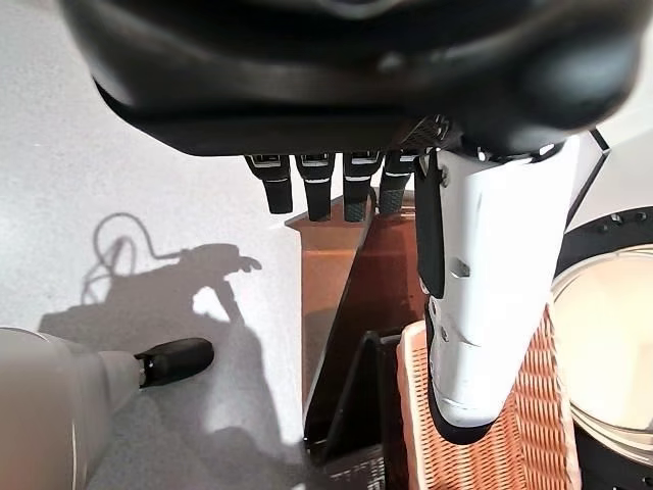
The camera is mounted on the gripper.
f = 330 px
From point (66, 162), how far is point (202, 187)?
A. 10.2 cm
B. 45.6 cm
C. 21.6 cm
C. 21.6 cm
So is point (637, 241) further from the camera than 90 cm, would you say?
A. No
B. Yes
A. No
How much distance separates the camera from point (66, 162)?
A. 87.0 cm
B. 35.6 cm
C. 22.8 cm
D. 55.6 cm
D. 55.6 cm
